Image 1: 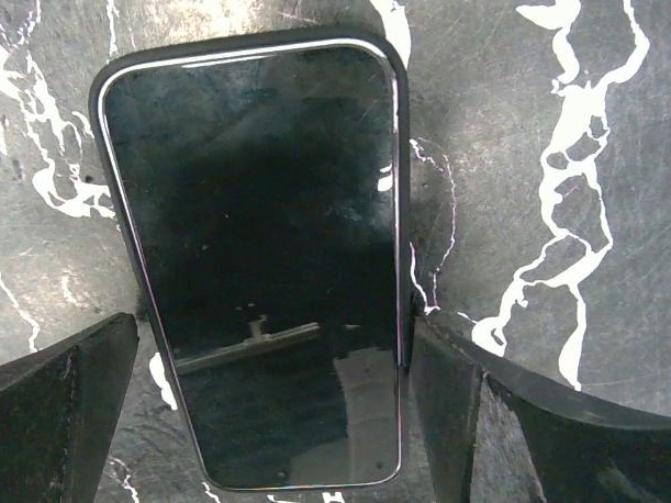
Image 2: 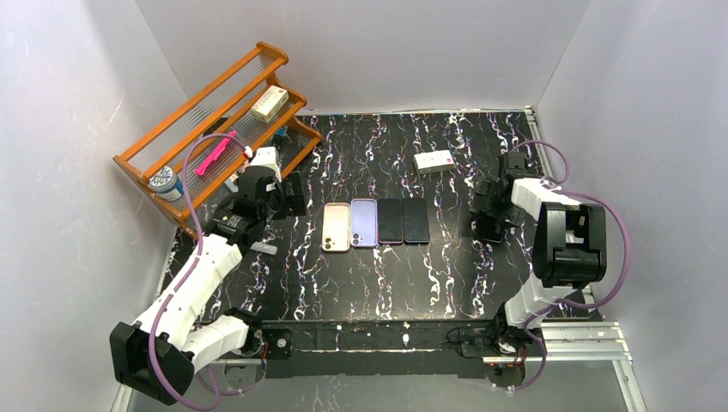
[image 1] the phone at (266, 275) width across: 7.6 cm
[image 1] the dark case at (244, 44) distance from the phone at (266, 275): 5.8 cm
